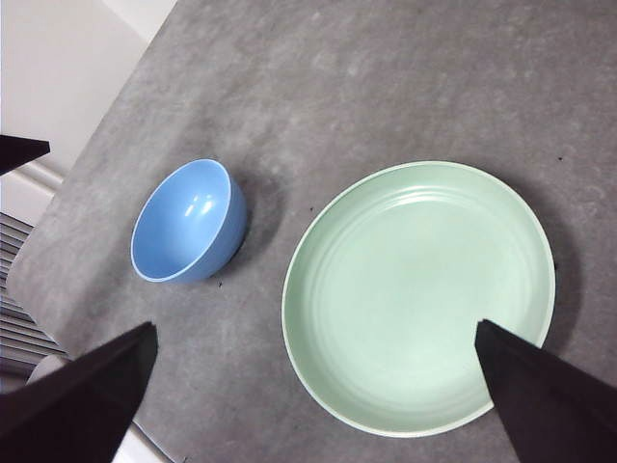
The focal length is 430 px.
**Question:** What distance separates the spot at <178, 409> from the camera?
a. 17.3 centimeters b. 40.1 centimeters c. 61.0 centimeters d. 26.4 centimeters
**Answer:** b. 40.1 centimeters

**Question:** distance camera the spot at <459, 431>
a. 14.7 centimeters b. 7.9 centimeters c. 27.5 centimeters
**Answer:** c. 27.5 centimeters

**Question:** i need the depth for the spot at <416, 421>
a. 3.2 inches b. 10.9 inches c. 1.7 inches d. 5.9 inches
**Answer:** b. 10.9 inches

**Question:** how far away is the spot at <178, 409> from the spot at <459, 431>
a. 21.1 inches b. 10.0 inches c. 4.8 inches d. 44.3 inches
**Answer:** b. 10.0 inches

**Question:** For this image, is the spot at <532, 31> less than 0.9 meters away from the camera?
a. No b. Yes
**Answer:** b. Yes

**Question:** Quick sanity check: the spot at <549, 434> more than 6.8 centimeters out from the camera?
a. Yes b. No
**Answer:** a. Yes

